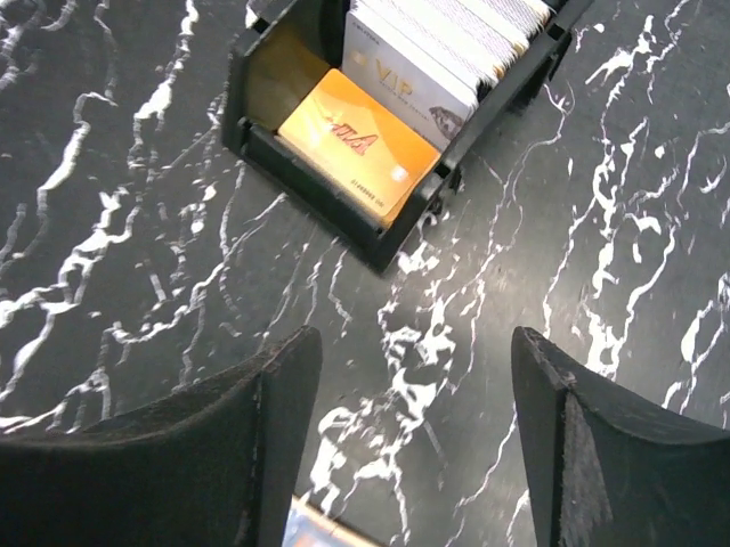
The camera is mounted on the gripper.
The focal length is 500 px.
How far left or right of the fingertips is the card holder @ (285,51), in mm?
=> 70 millimeters left
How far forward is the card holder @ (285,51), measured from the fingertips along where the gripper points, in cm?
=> 17.3 centimeters
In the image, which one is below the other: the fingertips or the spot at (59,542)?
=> the spot at (59,542)
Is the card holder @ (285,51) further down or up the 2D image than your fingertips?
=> up
